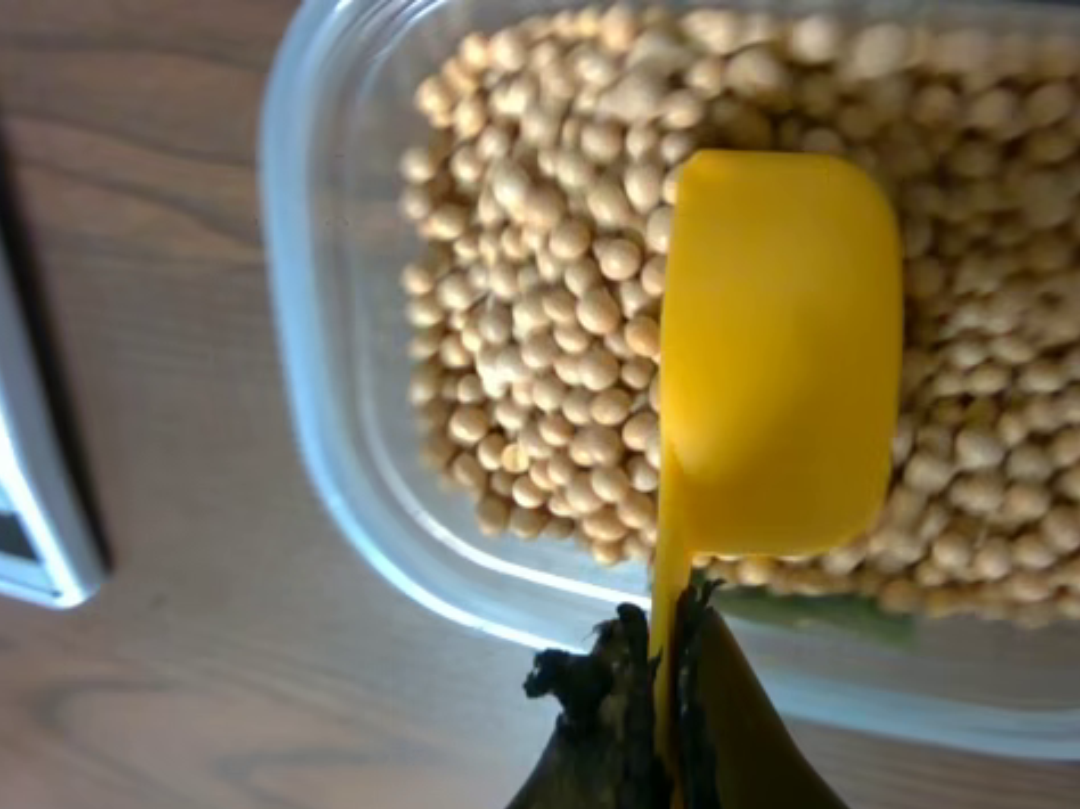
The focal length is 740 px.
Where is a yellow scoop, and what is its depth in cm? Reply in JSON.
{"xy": [780, 308], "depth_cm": 10.0}
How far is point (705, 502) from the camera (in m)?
0.102
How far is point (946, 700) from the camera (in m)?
0.122
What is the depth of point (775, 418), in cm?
10.1
